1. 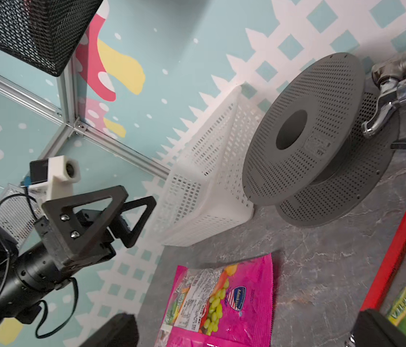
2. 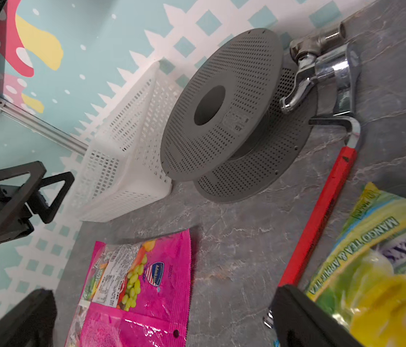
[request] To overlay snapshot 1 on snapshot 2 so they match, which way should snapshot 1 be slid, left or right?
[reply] left
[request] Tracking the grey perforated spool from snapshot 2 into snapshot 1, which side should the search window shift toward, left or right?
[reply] right
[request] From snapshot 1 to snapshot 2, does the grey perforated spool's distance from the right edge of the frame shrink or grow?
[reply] grow
